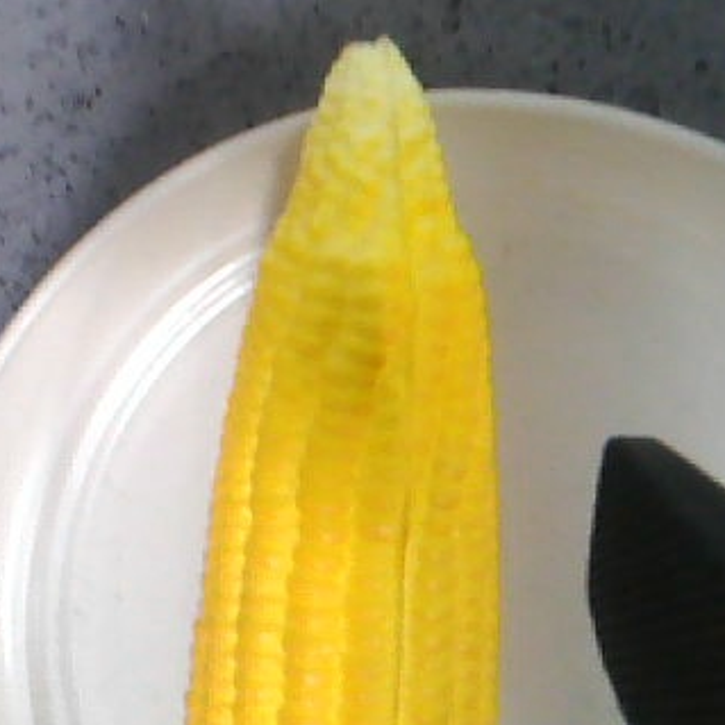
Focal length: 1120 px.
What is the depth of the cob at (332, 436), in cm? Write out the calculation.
True size ≈ 4.1 cm
Endpoints: (223, 436), (492, 436)
Apparent size = 492 - 223 = 269 px
Distance = focal length · true size / apparent size = 1120 · 4.1 / 269 = 17.1 cm
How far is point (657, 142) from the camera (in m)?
0.181
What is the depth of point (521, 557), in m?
0.201
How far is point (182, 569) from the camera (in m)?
0.217
